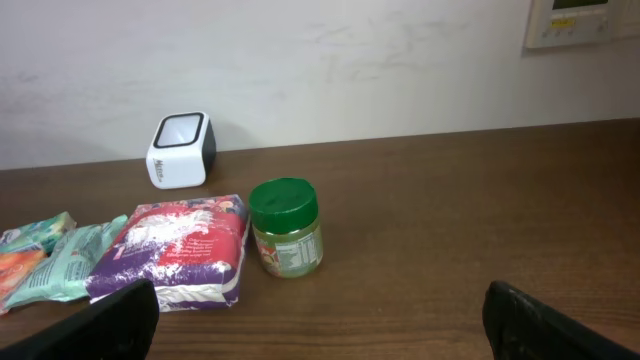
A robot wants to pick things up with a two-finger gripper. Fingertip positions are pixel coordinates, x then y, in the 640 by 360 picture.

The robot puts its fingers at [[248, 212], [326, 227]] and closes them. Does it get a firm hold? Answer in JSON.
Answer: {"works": true}

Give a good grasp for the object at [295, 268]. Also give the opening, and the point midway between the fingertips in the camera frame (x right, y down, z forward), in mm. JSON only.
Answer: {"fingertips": [[243, 227], [328, 210]], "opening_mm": 87, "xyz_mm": [-31, 40, 328]}

